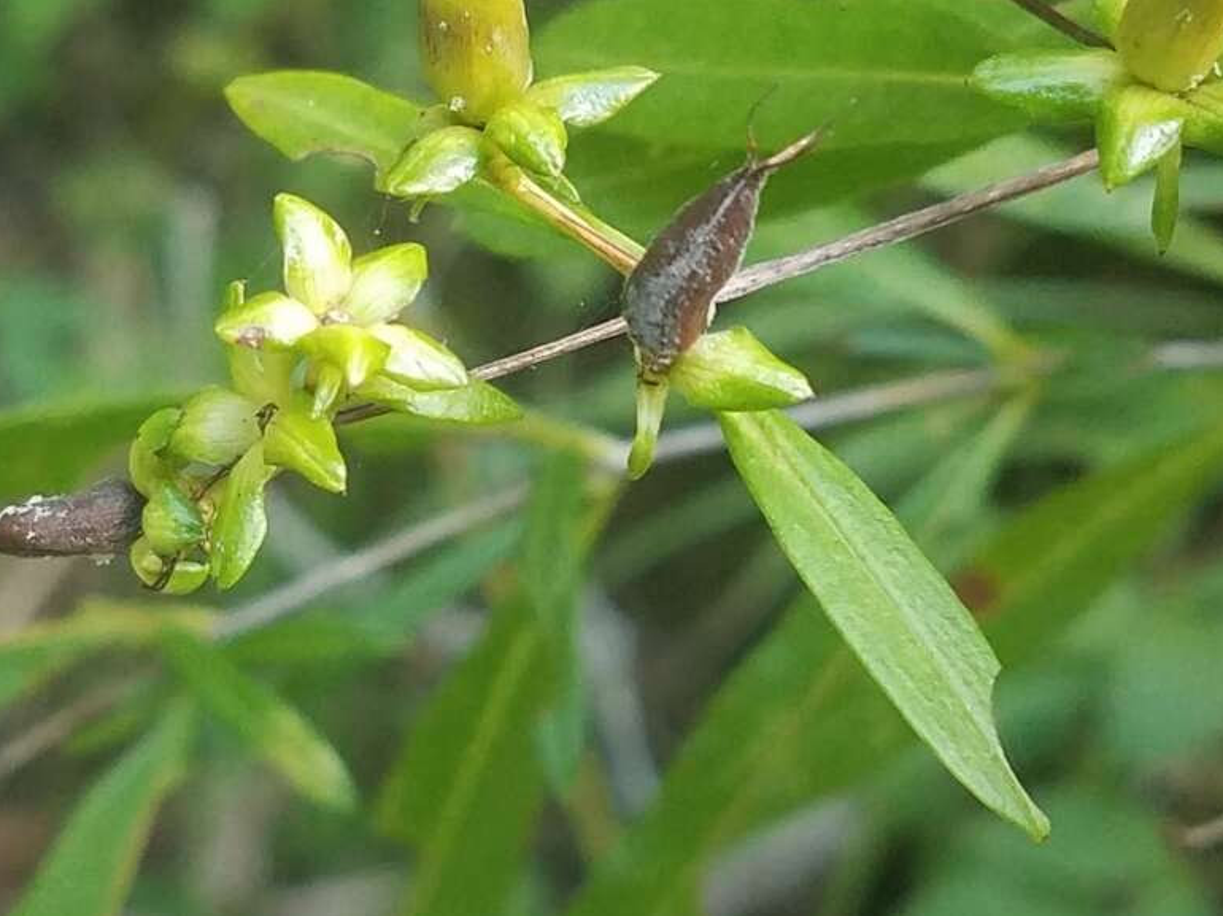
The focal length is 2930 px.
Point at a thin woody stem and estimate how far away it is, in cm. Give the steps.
Pixel: (815, 256)
Edges: (477, 380), (1095, 159)
Apparent size = √((1095 - 477)² + (380 - 159)²) = 656 px
Physical size ≈ 3.1 cm
Depth = focal length × physical size / apparent size = 2930 × 3.1 / 656 = 13.8 cm
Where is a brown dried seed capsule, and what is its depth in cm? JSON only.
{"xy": [51, 526], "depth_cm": 13.4}
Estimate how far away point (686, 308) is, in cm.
13.5
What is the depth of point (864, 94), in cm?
16.4
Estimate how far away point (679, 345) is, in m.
0.137
